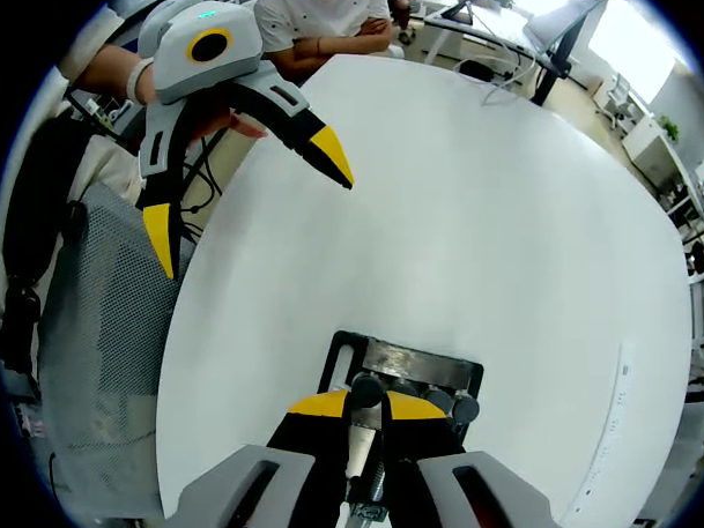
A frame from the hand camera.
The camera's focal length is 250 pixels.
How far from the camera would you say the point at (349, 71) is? Its depth is about 34.4 centimetres.
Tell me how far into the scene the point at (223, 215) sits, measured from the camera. Roughly 24.8 centimetres from the viewpoint.
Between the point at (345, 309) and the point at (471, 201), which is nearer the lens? The point at (345, 309) is nearer the lens.
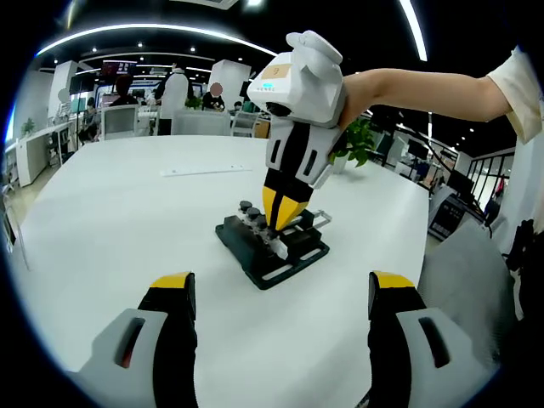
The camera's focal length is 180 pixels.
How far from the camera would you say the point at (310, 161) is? Its depth is about 17.7 centimetres.
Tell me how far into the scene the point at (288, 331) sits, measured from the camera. Roughly 15.7 centimetres from the viewpoint.
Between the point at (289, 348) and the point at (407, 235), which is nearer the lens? The point at (289, 348) is nearer the lens.
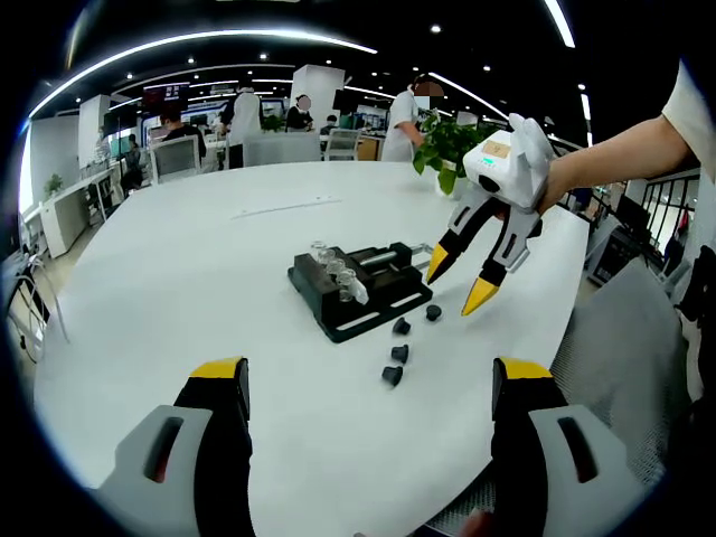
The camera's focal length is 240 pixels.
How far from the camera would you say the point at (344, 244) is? Its depth is about 40.9 centimetres.
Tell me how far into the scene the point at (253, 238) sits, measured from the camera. Roughly 39.2 centimetres from the viewpoint.
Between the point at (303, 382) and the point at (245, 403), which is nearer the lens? The point at (245, 403) is nearer the lens.
